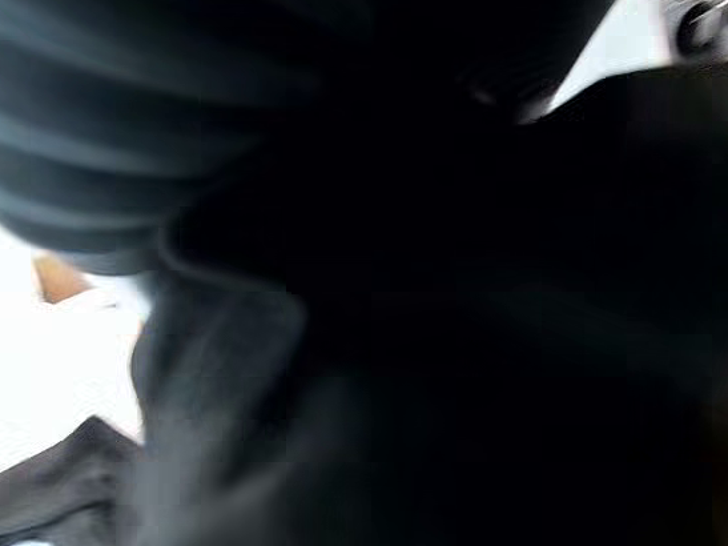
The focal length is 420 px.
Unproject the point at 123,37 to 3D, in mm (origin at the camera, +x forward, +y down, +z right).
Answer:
(53, -29, -30)

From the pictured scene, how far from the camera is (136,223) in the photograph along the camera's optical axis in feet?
0.237

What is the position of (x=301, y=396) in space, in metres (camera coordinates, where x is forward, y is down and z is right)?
(0.061, 0.018, -0.009)

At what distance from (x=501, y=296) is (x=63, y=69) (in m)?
0.068

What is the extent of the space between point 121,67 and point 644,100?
7.7 cm

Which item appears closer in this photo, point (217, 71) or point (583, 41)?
point (217, 71)

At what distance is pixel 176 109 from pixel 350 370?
4.5 cm

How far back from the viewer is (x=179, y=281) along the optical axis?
0.076 meters

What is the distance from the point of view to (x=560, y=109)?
85 millimetres

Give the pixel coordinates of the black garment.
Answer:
(451, 389)

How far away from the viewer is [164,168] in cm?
6.5

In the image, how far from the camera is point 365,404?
5.7 cm

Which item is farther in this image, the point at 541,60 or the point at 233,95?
the point at 541,60

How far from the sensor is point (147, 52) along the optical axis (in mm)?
55

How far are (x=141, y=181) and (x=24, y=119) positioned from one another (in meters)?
0.017

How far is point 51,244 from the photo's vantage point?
0.081m

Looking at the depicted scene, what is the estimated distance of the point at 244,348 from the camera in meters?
0.077
